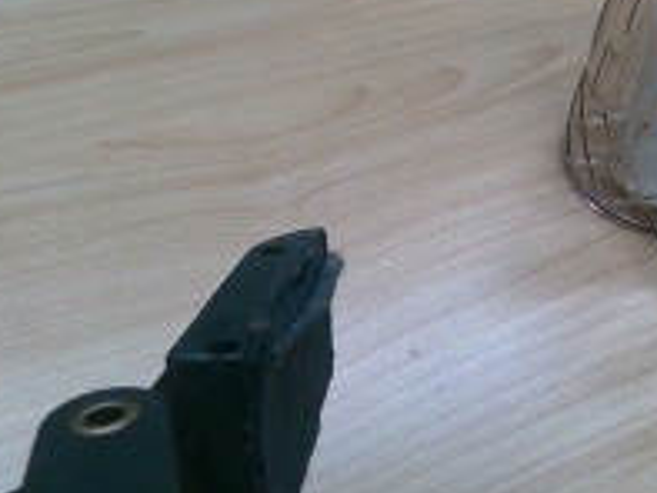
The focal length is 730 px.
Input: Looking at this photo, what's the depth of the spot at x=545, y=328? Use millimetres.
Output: About 228 millimetres
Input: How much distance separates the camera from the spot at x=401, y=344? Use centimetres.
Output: About 22.5 centimetres
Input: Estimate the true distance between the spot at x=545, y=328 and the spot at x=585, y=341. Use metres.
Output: About 0.014 metres
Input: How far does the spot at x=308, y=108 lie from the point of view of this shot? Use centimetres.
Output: About 28.4 centimetres
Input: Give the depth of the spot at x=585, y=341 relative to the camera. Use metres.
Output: About 0.225 metres
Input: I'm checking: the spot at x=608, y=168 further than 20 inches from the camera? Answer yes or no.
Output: No
